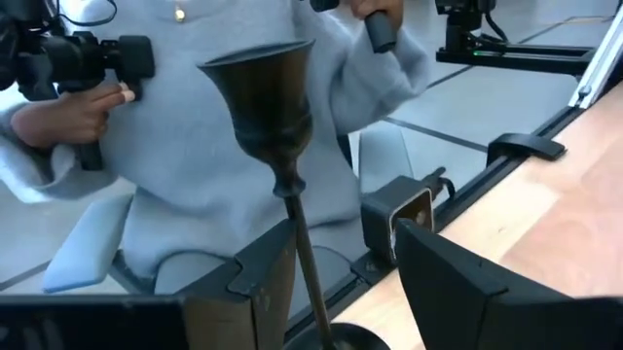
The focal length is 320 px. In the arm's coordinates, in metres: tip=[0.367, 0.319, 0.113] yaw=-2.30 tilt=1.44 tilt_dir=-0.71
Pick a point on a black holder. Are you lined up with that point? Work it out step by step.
Black holder: at (282, 137)
Spot straight below the gripper: (343, 231)
Gap right in the picture ≈ -0.012 m
Gap up in the picture ≈ -0.009 m (measured in the arm's xy plane; from this camera angle, the point appears above the landing spot)
Picture right, in the arm's axes = (cos(yaw), sin(yaw)) = (cos(-2.30), sin(-2.30)) = (-0.666, -0.746)
Picture up, in the arm's axes = (-sin(yaw), cos(yaw)) = (0.746, -0.666)
Move = gap right × picture right + gap up × picture up = -0.012 × (-0.666, -0.746) + (-0.009) × (0.746, -0.666) = (0.001, 0.015) m
Goal = tip + move = (0.367, 0.319) + (0.001, 0.015) = (0.368, 0.334) m
Distance to move = √(0.001² + 0.015²) = 0.015 m
Lined up (within 0.02 m)? 0.015 < 0.02, so yes
